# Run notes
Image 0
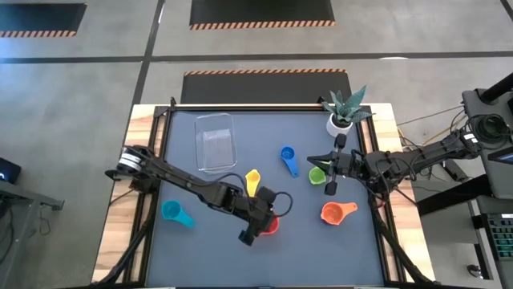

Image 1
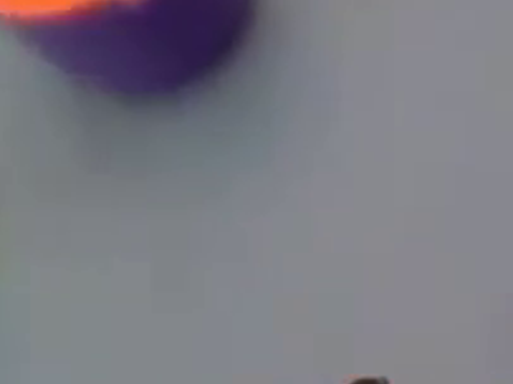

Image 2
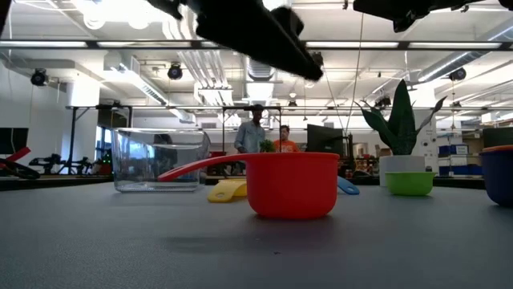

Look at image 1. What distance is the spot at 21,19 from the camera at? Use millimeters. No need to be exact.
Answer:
270 millimetres
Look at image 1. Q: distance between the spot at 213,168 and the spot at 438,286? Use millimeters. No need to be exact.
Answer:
88 millimetres
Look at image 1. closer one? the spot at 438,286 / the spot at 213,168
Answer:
The spot at 438,286
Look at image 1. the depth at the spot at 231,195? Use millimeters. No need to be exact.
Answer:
273 millimetres
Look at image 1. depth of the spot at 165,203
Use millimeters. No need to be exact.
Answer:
281 millimetres
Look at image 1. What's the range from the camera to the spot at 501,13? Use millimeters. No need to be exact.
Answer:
265 millimetres
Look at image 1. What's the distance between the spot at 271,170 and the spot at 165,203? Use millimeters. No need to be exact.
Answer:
36 millimetres
